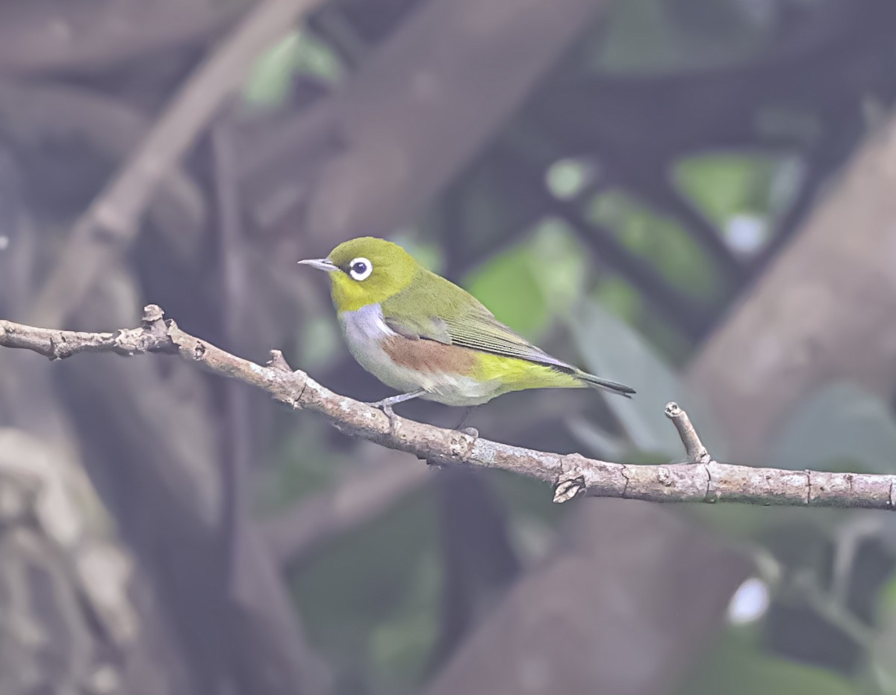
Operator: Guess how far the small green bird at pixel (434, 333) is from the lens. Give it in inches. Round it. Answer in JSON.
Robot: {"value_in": 21}
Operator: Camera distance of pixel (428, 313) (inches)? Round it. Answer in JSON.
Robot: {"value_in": 21}
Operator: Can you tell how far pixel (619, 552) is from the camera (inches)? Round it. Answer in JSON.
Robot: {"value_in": 31}
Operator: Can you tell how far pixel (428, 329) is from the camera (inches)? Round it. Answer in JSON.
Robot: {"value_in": 21}
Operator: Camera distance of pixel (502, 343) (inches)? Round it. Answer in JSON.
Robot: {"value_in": 20}
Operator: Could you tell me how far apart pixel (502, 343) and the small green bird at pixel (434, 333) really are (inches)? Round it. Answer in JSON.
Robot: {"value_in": 1}
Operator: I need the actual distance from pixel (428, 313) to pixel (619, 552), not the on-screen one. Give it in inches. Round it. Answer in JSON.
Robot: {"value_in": 11}
